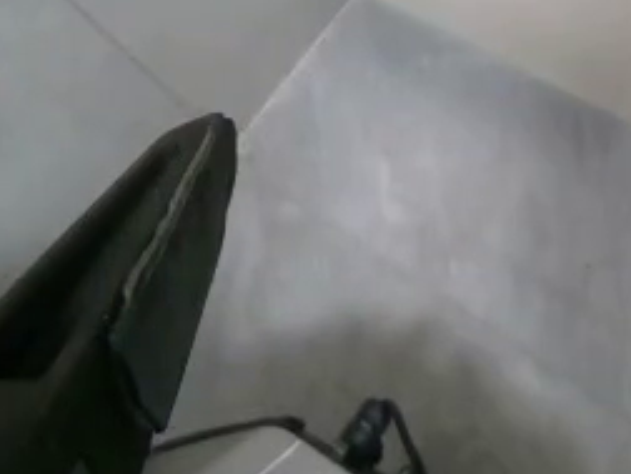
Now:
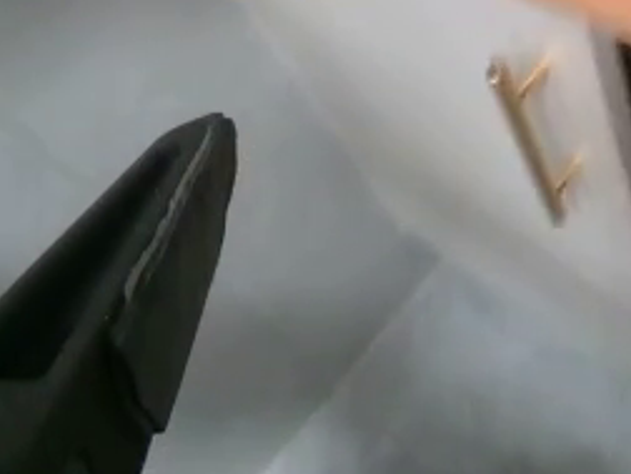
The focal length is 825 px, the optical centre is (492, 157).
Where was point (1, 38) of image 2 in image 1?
out of view
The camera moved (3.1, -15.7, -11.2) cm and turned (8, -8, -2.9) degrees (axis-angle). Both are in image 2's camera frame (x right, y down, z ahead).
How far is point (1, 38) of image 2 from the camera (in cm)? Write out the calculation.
In image 1: out of view, so can't triangulate
Estimated depth ≈ 57.8 cm
